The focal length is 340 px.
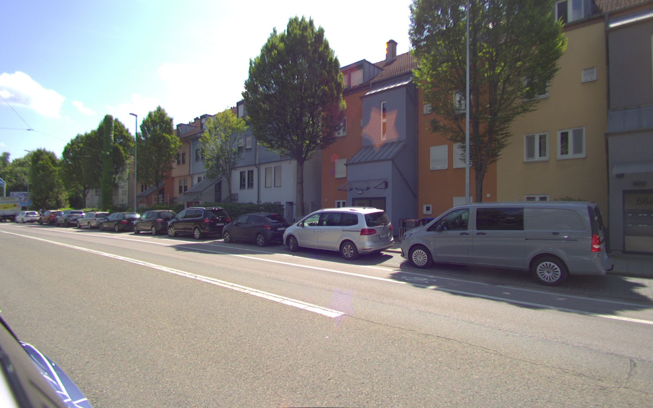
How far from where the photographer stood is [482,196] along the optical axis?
14.1m

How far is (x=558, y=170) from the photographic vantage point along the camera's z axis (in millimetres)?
14474

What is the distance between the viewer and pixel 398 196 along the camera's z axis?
1745 centimetres

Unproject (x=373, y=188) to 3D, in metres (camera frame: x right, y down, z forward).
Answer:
(2.72, -0.73, 17.83)

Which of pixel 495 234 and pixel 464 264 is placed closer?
pixel 495 234

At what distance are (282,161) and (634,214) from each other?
63.7 feet

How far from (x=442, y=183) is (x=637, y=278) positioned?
1026 cm

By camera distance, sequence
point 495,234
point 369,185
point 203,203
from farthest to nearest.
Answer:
point 203,203 > point 369,185 > point 495,234

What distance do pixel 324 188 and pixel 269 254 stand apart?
36.2 ft

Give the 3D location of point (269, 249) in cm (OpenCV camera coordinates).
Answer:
(-228, 198, 1492)

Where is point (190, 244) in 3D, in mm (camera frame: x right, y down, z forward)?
(-6499, 2000, 16815)

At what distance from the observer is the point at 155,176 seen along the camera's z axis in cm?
3247

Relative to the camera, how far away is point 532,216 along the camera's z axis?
8.07 metres

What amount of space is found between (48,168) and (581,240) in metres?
59.4

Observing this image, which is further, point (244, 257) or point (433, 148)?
point (433, 148)

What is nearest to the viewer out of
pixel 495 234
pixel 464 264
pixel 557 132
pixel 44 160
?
pixel 495 234

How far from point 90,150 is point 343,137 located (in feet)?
102

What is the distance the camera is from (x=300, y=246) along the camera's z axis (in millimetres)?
13135

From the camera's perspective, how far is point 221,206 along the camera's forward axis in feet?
87.6

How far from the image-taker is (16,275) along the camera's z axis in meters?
7.60

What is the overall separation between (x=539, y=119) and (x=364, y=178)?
326 inches

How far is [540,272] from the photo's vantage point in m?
7.93

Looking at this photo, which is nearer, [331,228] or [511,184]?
[331,228]
